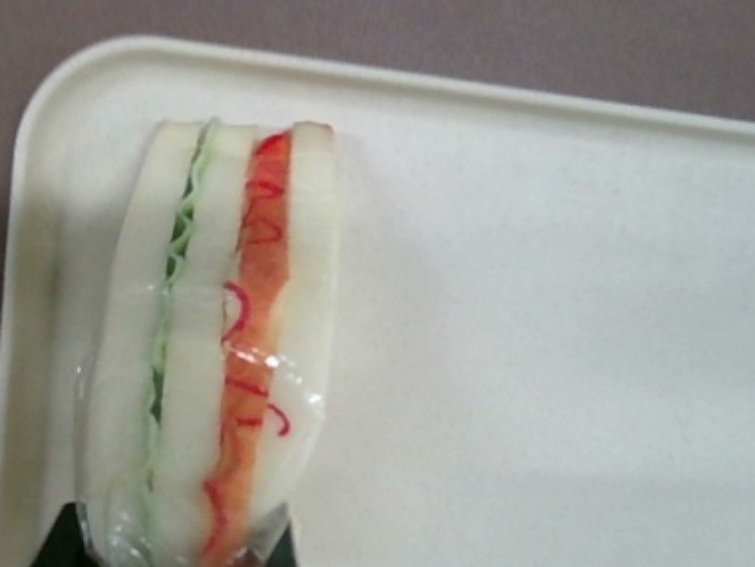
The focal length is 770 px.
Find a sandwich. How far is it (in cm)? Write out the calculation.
Location: (207, 392)
Edges: (85, 424), (313, 445)
Size in the image = √((313 - 85)² + (445 - 424)²) = 229 px
Physical size ≈ 4.2 cm
Distance = focal length × physical size / size in the image = 770 × 4.2 / 229 = 14.1 cm
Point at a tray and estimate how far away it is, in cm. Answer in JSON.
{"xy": [595, 392], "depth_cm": 23.1}
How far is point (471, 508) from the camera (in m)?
0.23
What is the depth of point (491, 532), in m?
0.23
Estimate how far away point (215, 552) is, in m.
0.13
